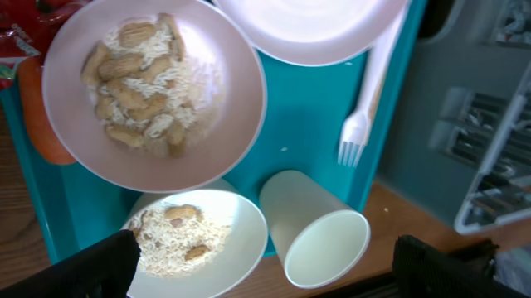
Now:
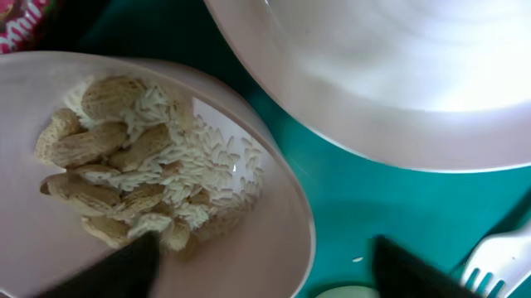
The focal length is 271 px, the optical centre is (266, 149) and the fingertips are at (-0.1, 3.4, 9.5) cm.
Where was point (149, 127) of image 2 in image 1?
[158, 55]
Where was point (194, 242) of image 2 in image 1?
[185, 142]
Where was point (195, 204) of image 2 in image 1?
[186, 107]
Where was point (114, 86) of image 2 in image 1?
[142, 25]
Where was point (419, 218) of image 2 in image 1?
[311, 113]
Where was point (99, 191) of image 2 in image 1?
[134, 93]
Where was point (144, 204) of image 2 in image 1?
[157, 106]
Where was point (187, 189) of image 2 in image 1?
[181, 99]
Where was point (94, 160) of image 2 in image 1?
[127, 74]
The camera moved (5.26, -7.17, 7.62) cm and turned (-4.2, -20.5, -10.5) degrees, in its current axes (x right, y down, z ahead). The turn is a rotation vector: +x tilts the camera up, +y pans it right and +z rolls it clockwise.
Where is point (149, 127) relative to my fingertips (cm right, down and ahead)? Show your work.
In image 1: (158, 55)
Lens distortion: small
Corrected for the turn = (158, 55) rotated by (4.2, 20.5, 10.5) degrees = (278, 30)
Disparity in x = 278 - 149 = 129 px
Pixels from centre = 278 - 266 = 12 px
Depth = (focal length * move right - pixels from centre * move ahead) / disparity = (271 * 5.26 - 12 * 7.62) / 129 = (1425.46 - 91.44) / 129 = 1334.02 / 129 = 10.3 cm
Right of the camera = (x - centre x) * depth / focal length = (149 - 266) * 10.3 / 271 = -4.4 cm
Down from the camera = (y - centre y) * depth / focal length = (127 - 149) * 10.3 / 271 = -0.8 cm
From the fingertips = (right, down, depth) - fingertips = (-4.4, -0.8, 10.3) - (-0.1, 3.4, 9.5) = (-4.3, -4.2, 0.8) cm
If I closed now, would that point be between the fingertips? no
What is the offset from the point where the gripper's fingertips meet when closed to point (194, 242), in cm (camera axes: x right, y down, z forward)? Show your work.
In image 1: (185, 142)
Lens distortion: small
Corrected for the turn = (185, 142) rotated by (4.2, 20.5, 10.5) degrees = (288, 117)
Disparity in y = 117 - 242 = -125 px
Pixels from centre = 117 - 149 = -32 px
Depth = (focal length * move down - pixels from centre * move ahead) / disparity = (271 * (-7.17) - (-32) * 7.62) / (-125) = (-1943.07 - (-243.84)) / (-125) = -1699.23 / (-125) = 13.6 cm
Right of the camera = (x - centre x) * depth / focal length = (194 - 266) * 13.6 / 271 = -3.6 cm
Down from the camera = (y - centre y) * depth / focal length = (242 - 149) * 13.6 / 271 = 4.7 cm
From the fingertips = (right, down, depth) - fingertips = (-3.6, 4.7, 13.6) - (-0.1, 3.4, 9.5) = (-3.5, 1.3, 4.1) cm
If I closed now, would that point be between the fingertips? no
